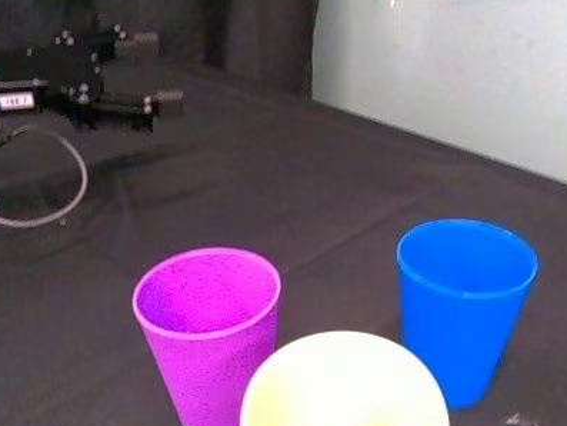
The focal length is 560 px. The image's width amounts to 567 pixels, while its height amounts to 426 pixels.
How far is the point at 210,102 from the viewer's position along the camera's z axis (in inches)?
28.72

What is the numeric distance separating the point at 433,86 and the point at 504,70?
4.97 inches

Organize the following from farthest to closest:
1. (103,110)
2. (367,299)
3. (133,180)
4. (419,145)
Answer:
(419,145) → (133,180) → (103,110) → (367,299)

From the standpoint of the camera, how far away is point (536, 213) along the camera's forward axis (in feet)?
1.48

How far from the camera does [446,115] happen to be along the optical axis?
0.89m

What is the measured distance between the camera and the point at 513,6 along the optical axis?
0.76 meters

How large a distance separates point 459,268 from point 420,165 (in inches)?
10.16

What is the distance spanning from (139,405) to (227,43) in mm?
783

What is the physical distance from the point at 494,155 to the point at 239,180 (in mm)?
481

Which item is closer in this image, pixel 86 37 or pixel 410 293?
pixel 410 293

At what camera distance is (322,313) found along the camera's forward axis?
1.164ft

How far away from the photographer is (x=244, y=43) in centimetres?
97.5

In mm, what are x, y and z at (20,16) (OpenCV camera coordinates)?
(-348, -259, 788)

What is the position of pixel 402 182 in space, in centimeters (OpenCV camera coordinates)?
(10.8, -2.7, 51.1)

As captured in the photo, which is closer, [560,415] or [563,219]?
[560,415]

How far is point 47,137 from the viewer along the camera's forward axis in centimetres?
63.8

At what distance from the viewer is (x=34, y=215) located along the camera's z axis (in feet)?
1.58

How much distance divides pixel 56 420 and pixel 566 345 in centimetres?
28.8

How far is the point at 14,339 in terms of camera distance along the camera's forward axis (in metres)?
0.34

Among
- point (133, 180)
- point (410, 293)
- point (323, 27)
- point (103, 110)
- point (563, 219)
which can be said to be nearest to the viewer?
point (410, 293)

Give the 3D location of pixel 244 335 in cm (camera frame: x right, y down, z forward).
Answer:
(-1.5, 4.9, 22.1)

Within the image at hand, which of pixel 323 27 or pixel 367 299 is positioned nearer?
pixel 367 299

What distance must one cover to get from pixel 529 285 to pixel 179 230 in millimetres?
285
